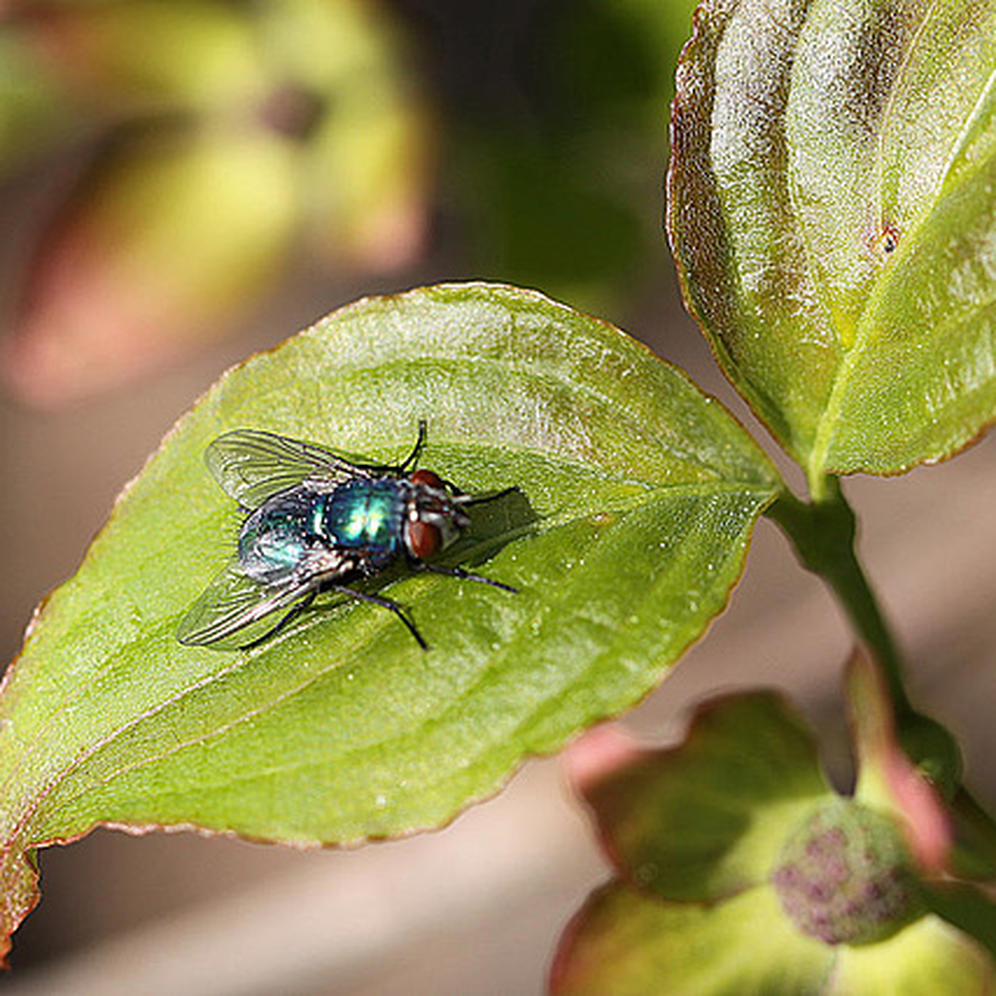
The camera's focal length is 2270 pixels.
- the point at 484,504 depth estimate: 8.2 centimetres
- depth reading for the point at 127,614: 8.1 centimetres
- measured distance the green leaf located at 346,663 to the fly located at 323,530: 1.0 centimetres
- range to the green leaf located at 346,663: 7.9 centimetres
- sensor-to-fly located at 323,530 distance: 8.7 centimetres
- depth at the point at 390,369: 8.2 centimetres
